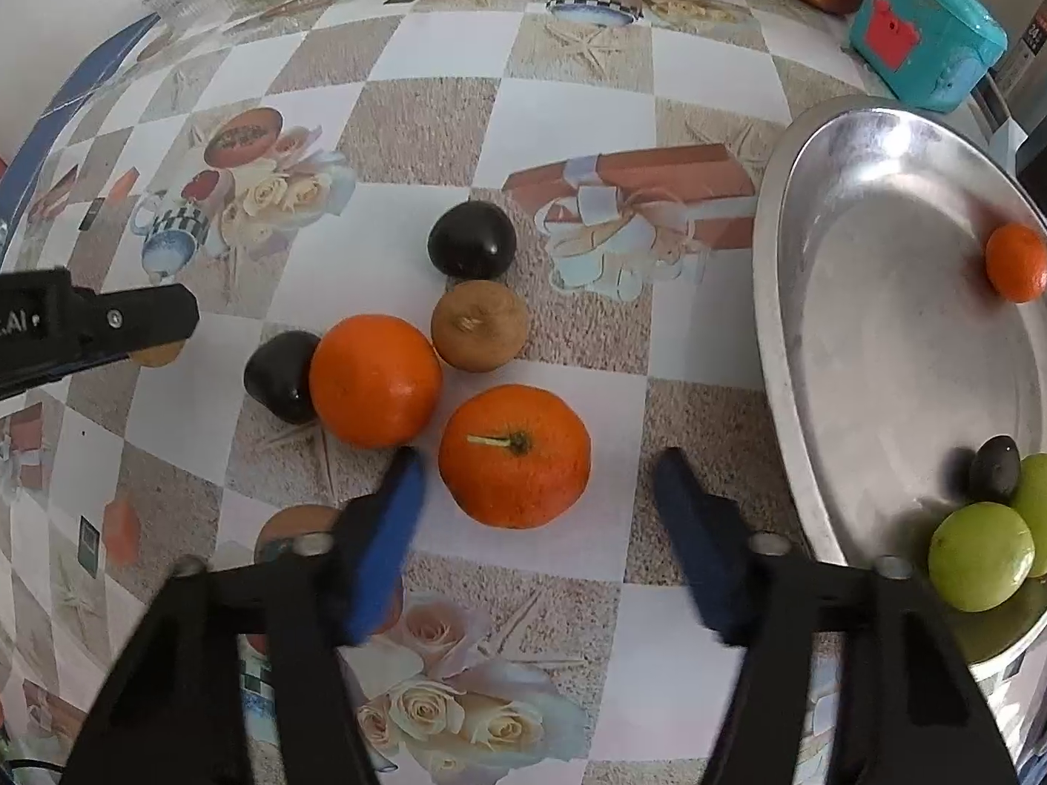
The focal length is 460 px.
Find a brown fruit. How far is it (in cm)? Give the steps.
Pixel: (482, 319)
Edges: (431, 326), (527, 326)
Span in the image = 527 - 431 = 96 px
True span: about 2.7 cm
Distance from the camera = focal length * true span / span in the image = 460 * 2.7 / 96 = 12.9 cm
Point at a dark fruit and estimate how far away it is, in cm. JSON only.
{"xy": [473, 239], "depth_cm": 13.0}
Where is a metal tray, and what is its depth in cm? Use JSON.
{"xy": [898, 362], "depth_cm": 13.1}
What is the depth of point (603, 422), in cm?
12.9
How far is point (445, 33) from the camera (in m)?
0.191
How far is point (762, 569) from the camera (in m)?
0.067
